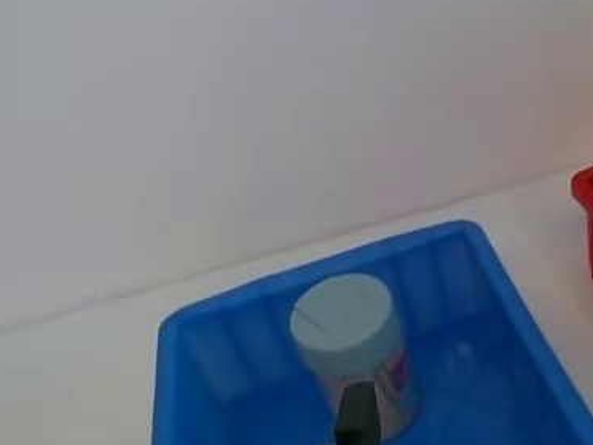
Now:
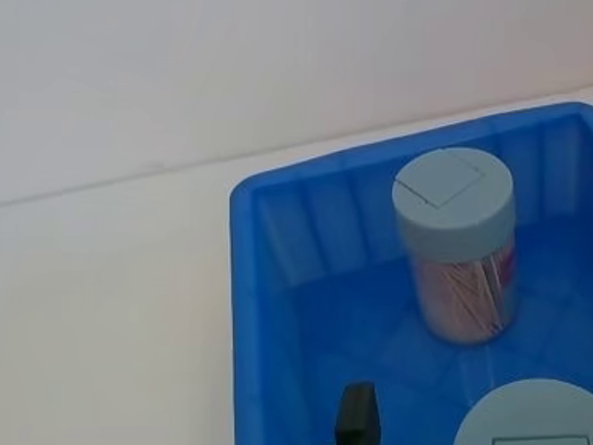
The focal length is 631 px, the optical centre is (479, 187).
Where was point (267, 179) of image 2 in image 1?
[192, 310]
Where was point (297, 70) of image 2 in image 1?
[231, 201]
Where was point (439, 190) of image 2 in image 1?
[329, 315]
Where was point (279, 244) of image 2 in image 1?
[208, 364]
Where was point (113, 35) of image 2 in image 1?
[66, 186]
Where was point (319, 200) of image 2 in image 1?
[240, 323]
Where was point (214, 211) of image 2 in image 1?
hidden
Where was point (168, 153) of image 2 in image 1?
[120, 281]
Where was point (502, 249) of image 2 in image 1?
[388, 360]
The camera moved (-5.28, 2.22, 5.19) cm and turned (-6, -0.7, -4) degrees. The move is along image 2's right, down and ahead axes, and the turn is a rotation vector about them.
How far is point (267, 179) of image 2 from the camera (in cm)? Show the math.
In image 1: (192, 310)
Lens distortion: small
Corrected for the turn = (192, 310) rotated by (6, 0.7, 4) degrees = (199, 223)
Disparity in x = 199 - 267 = -68 px
Pixels from centre = 199 - 479 = -280 px
Depth = (focal length * move right - pixels from centre * move ahead) / disparity = (631 * (-5.28) - (-280) * 5.19) / (-68) = (-3331.68 - (-1453.2)) / (-68) = -1878.48 / (-68) = 27.6 cm
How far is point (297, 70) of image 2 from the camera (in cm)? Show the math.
In image 1: (231, 201)
Lens distortion: small
Corrected for the turn = (231, 201) rotated by (6, 0.7, 4) degrees = (241, 118)
Disparity in x = 241 - 297 = -56 px
Pixels from centre = 241 - 479 = -238 px
Depth = (focal length * move right - pixels from centre * move ahead) / disparity = (631 * (-5.28) - (-238) * 5.19) / (-56) = (-3331.68 - (-1235.22)) / (-56) = -2096.46 / (-56) = 37.4 cm
